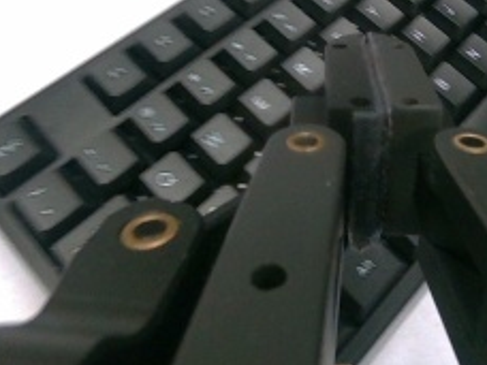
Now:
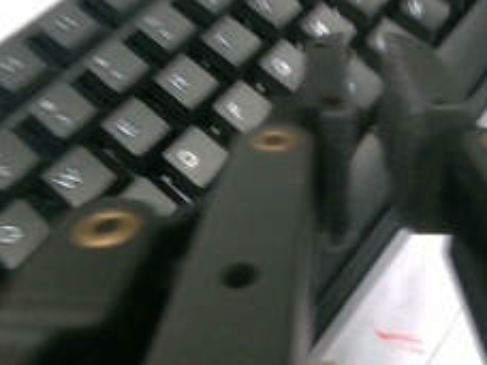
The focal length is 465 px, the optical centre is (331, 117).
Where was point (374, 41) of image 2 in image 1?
[464, 51]
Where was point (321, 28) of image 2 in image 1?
[420, 35]
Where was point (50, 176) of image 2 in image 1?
[197, 135]
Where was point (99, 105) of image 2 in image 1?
[237, 82]
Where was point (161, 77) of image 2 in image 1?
[287, 64]
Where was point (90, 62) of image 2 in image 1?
[228, 45]
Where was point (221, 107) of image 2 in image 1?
hidden
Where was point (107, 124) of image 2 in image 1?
[244, 99]
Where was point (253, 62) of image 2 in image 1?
hidden
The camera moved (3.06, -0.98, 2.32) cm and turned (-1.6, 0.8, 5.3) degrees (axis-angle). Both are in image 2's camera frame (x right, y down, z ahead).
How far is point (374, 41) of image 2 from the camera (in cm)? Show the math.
Same point in image 1: (464, 51)
Lens distortion: small
With the camera's turn undone = (464, 51) rotated by (1.6, -0.8, -5.3) degrees = (450, 26)
Shift in x = 450 - 374 = 76 px
Pixels from centre = 450 - 331 = 119 px
Depth = (focal length * move right - pixels from centre * move ahead) / shift = (465 * 3.06 - 119 * 2.32) / 76 = (1422.9 - 276.08) / 76 = 1146.82 / 76 = 15.1 cm
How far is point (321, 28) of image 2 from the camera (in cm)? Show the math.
Same point in image 1: (420, 35)
Lens distortion: small
With the camera's turn undone = (420, 35) rotated by (1.6, -0.8, -5.3) degrees = (405, 14)
Shift in x = 405 - 321 = 84 px
Pixels from centre = 405 - 331 = 74 px
Depth = (focal length * move right - pixels from centre * move ahead) / shift = (465 * 3.06 - 74 * 2.32) / 84 = (1422.9 - 171.68) / 84 = 1251.22 / 84 = 14.9 cm
